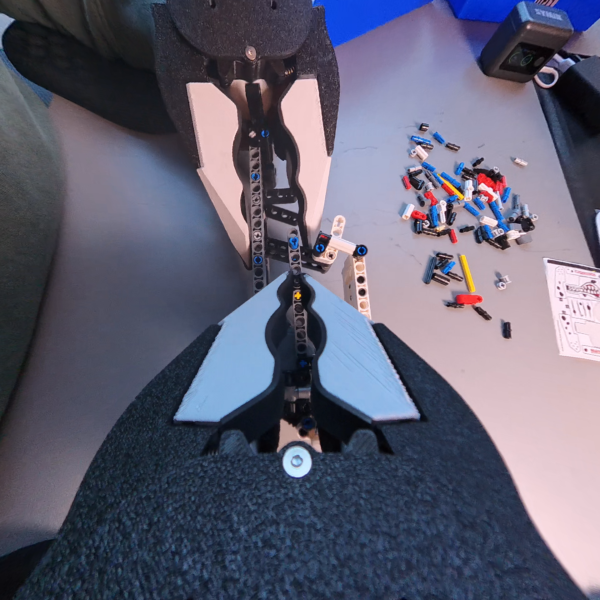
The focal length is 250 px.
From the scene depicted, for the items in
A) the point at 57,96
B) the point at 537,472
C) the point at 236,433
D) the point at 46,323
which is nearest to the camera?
the point at 236,433

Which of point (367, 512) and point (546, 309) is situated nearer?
point (367, 512)

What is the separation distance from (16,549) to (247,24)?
32.2cm

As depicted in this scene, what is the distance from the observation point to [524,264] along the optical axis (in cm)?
27.2

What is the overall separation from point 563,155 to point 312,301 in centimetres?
45.3

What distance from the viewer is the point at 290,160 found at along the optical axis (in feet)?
0.544

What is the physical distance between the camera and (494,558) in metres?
0.040

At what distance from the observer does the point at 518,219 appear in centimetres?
27.8

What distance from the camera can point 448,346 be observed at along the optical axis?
23.1 cm

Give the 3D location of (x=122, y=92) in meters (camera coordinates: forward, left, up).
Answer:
(0.227, 0.160, 0.187)

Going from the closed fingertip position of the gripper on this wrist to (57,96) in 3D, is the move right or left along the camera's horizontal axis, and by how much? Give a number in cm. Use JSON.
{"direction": "left", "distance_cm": 22.7}

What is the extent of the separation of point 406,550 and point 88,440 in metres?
0.211

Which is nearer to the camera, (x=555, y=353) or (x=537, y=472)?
(x=537, y=472)

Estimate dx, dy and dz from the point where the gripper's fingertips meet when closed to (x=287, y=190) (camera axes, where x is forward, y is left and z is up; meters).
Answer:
(0.013, 0.009, 0.058)

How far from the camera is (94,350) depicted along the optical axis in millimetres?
184

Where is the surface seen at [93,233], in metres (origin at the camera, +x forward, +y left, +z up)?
(0.207, 0.170, 0.055)

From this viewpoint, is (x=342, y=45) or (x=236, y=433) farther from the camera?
(x=342, y=45)

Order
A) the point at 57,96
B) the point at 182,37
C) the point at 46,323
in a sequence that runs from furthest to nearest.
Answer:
the point at 57,96 > the point at 46,323 > the point at 182,37

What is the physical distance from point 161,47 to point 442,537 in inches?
8.30

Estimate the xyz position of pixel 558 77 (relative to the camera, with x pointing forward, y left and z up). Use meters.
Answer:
(0.366, -0.376, 0.323)

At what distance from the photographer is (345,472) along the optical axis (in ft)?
0.164

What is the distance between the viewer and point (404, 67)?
330mm

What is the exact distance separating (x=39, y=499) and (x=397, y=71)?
0.536 meters

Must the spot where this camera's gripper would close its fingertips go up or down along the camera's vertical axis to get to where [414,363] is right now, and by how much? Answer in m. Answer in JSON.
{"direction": "down", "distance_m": 0.034}

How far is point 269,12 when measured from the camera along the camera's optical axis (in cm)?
13.0

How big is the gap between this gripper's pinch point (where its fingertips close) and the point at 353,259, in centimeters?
3.4
